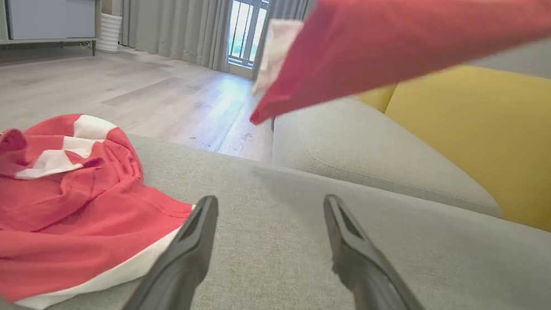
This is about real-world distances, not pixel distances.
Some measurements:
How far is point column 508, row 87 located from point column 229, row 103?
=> 175.3 centimeters
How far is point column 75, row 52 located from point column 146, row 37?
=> 116.6 centimeters
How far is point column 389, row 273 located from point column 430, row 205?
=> 45.1 centimeters
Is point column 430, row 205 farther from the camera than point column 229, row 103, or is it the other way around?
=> point column 229, row 103
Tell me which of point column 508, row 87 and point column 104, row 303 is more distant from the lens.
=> point column 508, row 87
